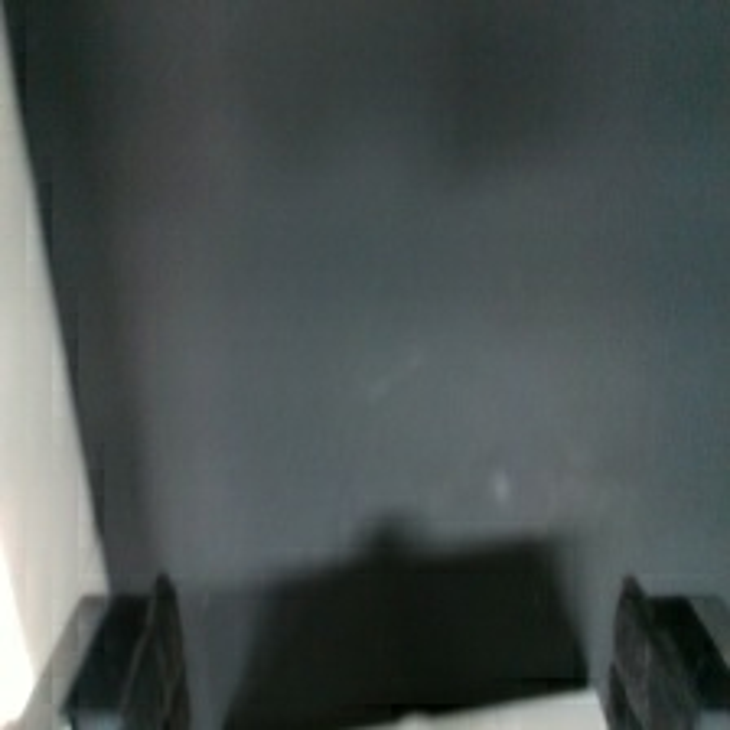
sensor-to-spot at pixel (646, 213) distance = 0.115 m.
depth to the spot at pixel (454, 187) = 0.111 m.
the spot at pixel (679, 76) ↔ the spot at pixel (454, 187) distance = 0.048 m.
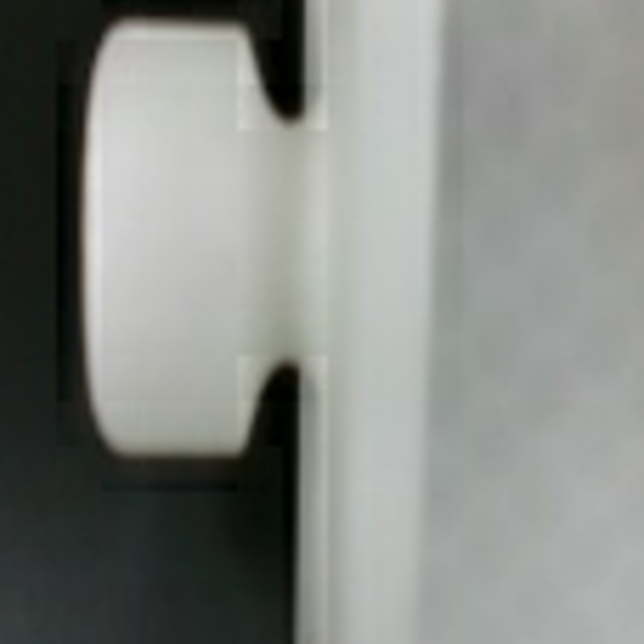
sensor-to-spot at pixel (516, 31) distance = 0.105 m.
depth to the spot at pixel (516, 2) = 0.105 m.
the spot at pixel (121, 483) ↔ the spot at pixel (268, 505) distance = 0.017 m.
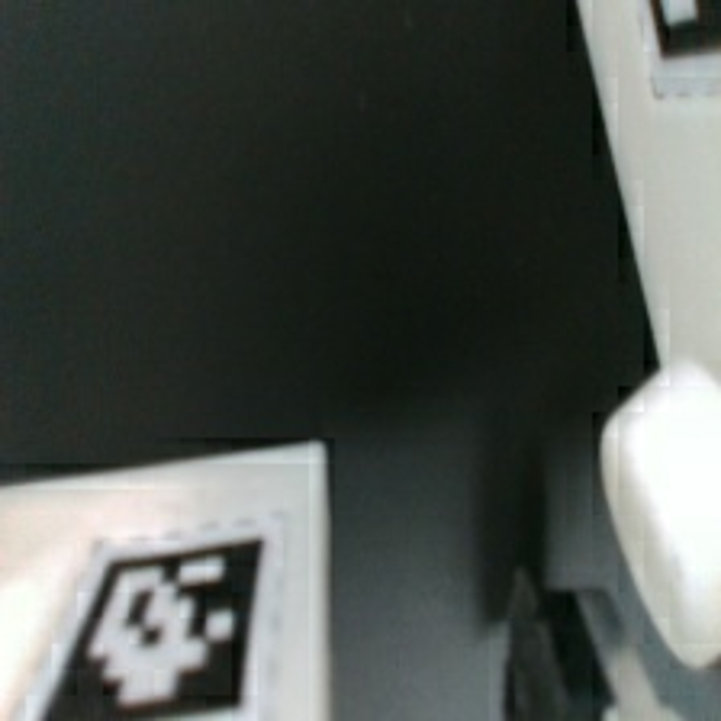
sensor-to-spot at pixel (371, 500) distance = 0.088 m.
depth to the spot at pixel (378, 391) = 0.085 m.
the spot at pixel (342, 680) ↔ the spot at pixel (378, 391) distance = 0.031 m.
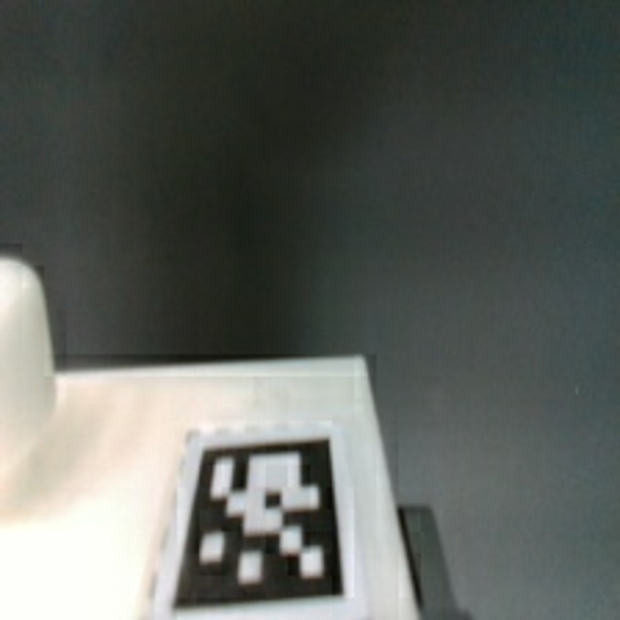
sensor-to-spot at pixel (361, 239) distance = 0.134 m.
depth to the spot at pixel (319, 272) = 0.136 m.
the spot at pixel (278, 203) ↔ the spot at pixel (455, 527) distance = 0.086 m.
